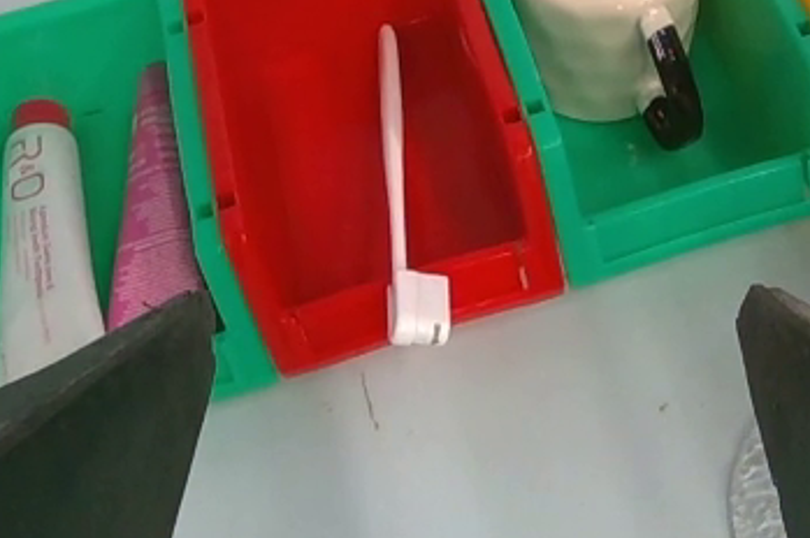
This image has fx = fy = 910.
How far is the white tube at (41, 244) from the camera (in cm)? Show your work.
Physical size ≈ 3.8 cm
Edges: (1, 242), (89, 247)
Apparent size = √((89 − 1)² + (247 − 242)²) = 88 px
Depth = focal length × physical size ÷ apparent size = 910 × 3.8 ÷ 88 = 39.3 cm
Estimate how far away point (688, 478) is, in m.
0.366
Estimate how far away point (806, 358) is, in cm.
11.4
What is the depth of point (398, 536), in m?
0.365
